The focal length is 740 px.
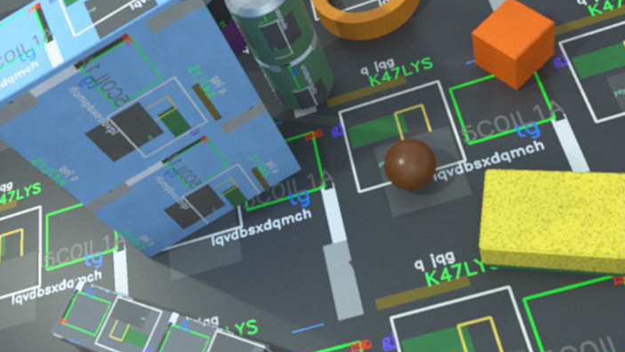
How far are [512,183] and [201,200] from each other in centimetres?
23.8

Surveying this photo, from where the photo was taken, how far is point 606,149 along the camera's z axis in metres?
0.553

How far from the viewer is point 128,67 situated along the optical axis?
17.54 inches

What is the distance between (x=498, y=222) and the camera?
50.9 cm

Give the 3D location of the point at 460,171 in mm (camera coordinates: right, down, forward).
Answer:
(115, -3, 575)

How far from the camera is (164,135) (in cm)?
50.6

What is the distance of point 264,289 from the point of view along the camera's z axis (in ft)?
1.878

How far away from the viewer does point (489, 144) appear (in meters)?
0.579

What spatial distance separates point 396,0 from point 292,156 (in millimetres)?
168

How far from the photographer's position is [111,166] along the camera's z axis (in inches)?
19.88

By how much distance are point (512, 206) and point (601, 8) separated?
210mm

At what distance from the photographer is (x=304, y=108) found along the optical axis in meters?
0.635

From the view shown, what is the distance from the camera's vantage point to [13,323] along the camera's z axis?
61.9 centimetres

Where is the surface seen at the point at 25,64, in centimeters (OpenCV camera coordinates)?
(-16.9, -6.6, 42.8)

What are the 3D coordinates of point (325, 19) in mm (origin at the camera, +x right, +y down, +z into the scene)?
(12, -140, 658)

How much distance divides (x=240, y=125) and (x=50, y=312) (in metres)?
0.240

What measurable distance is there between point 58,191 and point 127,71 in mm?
268
